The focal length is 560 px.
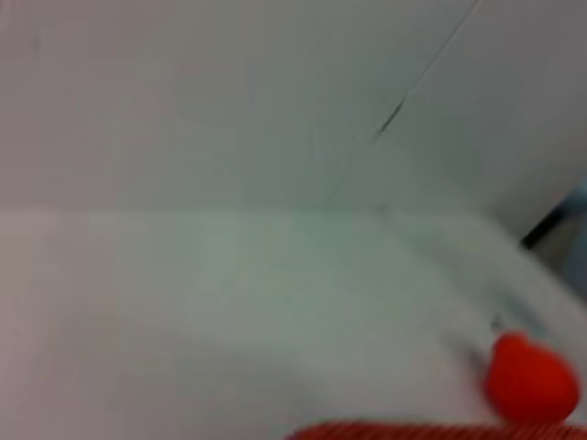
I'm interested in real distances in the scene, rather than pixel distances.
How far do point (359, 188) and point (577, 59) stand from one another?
0.29 meters

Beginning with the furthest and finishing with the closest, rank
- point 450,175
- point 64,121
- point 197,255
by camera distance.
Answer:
1. point 450,175
2. point 197,255
3. point 64,121

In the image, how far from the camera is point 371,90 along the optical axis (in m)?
0.49

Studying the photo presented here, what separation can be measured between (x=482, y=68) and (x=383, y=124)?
4.61 inches

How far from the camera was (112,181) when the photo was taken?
0.41 m

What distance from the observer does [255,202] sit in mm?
523

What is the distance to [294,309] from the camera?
0.46 m

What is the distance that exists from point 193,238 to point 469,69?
0.31 metres

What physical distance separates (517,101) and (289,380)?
0.43m

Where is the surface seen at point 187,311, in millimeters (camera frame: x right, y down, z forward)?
(-73, 65, 409)

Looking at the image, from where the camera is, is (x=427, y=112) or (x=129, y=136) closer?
(x=129, y=136)

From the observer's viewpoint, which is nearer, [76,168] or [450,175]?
[76,168]

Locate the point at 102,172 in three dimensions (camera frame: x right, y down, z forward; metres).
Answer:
(-0.132, -0.036, 0.402)

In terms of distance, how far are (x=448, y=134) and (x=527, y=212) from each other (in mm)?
369

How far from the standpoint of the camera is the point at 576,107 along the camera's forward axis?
72.3cm

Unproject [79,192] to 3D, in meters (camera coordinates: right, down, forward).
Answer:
(-0.150, -0.021, 0.407)

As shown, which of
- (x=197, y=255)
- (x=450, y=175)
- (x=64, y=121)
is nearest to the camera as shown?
(x=64, y=121)

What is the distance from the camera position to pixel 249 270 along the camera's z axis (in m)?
0.47

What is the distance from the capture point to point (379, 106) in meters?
0.51

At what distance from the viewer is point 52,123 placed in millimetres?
352

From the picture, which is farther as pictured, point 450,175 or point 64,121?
point 450,175

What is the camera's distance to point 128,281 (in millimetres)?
405

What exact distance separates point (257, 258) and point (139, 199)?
116 millimetres
